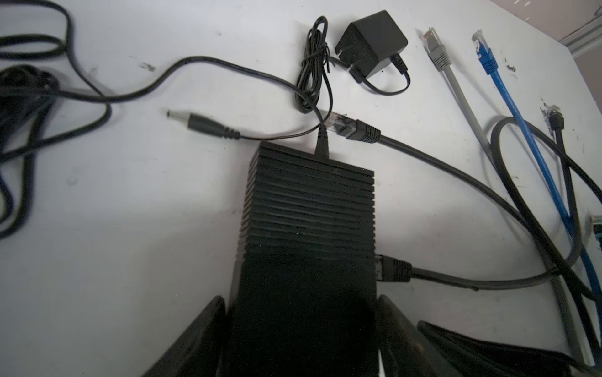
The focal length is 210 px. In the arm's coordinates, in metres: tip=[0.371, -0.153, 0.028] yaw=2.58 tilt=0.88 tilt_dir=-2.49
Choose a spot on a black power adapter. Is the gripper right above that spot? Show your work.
Black power adapter: at (371, 44)
Going straight down, the gripper lands at: (297, 306)
Error right in the image ≈ 0.051 m
Error up in the image ≈ 0.156 m
Image right, in the arm's axes = (cos(yaw), sin(yaw)) = (cos(2.58), sin(2.58)) = (-0.846, 0.533)
Image up, in the arm's axes = (-sin(yaw), cos(yaw)) = (-0.533, -0.846)
Move = error right × image right + error up × image up = 0.051 × (-0.846, 0.533) + 0.156 × (-0.533, -0.846) = (-0.126, -0.105) m
New position = tip + move = (0.371, -0.153) + (-0.126, -0.105) = (0.245, -0.258) m
Distance to move = √((-0.126)² + (-0.105)²) = 0.164 m
Lined up (within 0.02 m)? 0.164 ≥ 0.02, so no
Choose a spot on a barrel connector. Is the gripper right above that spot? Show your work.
Barrel connector: at (201, 124)
Going straight down, the gripper lands at: (297, 306)
Error right in the image ≈ -0.050 m
Error up in the image ≈ 0.082 m
Image right, in the arm's axes = (cos(yaw), sin(yaw)) = (cos(2.58), sin(2.58)) = (-0.846, 0.533)
Image up, in the arm's axes = (-sin(yaw), cos(yaw)) = (-0.533, -0.846)
Move = error right × image right + error up × image up = -0.050 × (-0.846, 0.533) + 0.082 × (-0.533, -0.846) = (-0.001, -0.096) m
New position = tip + move = (0.371, -0.153) + (-0.001, -0.096) = (0.370, -0.249) m
Distance to move = √((-0.001)² + (-0.096)²) = 0.096 m
Lined up (within 0.02 m)? 0.096 ≥ 0.02, so no
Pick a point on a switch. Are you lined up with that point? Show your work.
Switch: at (309, 209)
Going straight down, the gripper lands at: (297, 306)
Error right in the image ≈ 0.002 m
Error up in the image ≈ 0.039 m
Image right, in the arm's axes = (cos(yaw), sin(yaw)) = (cos(2.58), sin(2.58)) = (-0.846, 0.533)
Image up, in the arm's axes = (-sin(yaw), cos(yaw)) = (-0.533, -0.846)
Move = error right × image right + error up × image up = 0.002 × (-0.846, 0.533) + 0.039 × (-0.533, -0.846) = (-0.022, -0.032) m
New position = tip + move = (0.371, -0.153) + (-0.022, -0.032) = (0.349, -0.185) m
Distance to move = √((-0.022)² + (-0.032)²) = 0.039 m
Lined up (within 0.02 m)? 0.039 ≥ 0.02, so no
